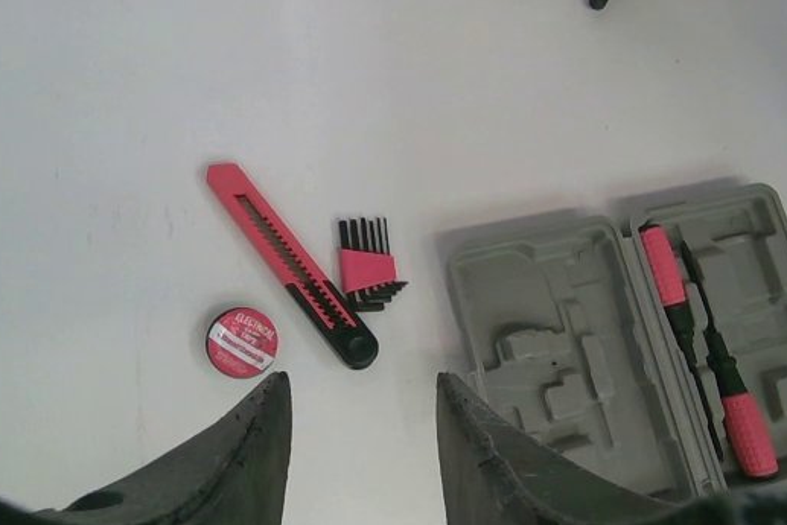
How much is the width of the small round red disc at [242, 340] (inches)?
1.6 in

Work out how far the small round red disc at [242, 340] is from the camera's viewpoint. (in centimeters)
35.4 cm

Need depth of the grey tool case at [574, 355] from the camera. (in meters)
0.380 m

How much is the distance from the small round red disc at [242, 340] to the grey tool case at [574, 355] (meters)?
0.209 m

